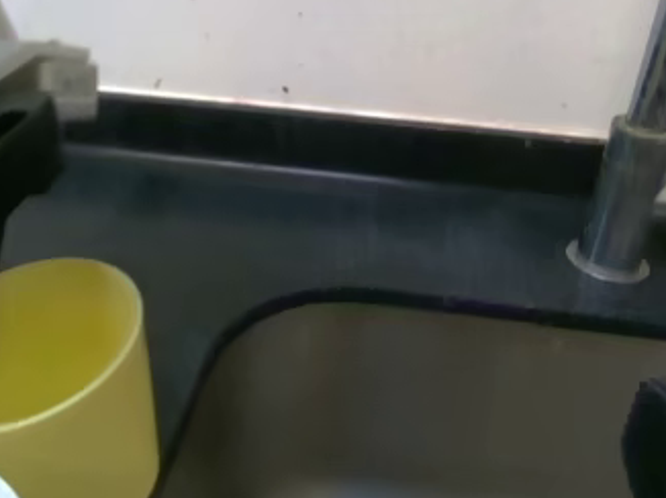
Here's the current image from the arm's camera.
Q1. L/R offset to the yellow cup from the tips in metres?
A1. 0.078 to the left

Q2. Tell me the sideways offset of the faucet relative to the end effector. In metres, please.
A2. 0.183 to the right

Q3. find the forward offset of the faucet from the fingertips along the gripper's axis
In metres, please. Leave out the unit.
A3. 0.254

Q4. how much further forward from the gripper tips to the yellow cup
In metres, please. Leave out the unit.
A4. 0.072

